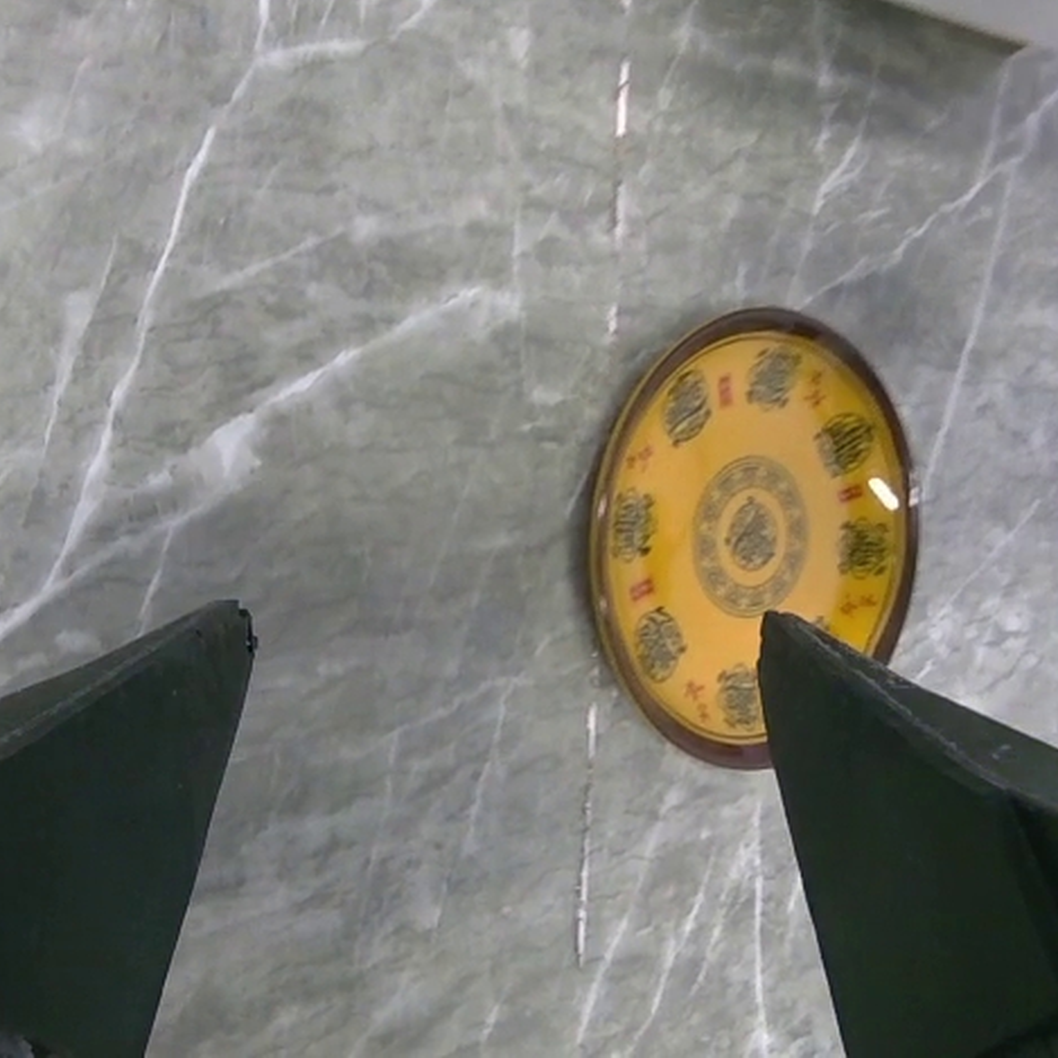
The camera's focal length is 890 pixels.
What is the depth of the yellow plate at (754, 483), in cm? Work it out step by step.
Physical size ≈ 14.9 cm
Edge pixels: (752, 310), (752, 765)
Apparent size = 765 − 310 = 455 px
Depth = focal length × physical size ÷ apparent size = 890 × 14.9 ÷ 455 = 29.1 cm
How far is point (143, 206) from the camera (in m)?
0.20
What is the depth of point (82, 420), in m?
0.20
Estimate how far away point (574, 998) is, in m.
0.28
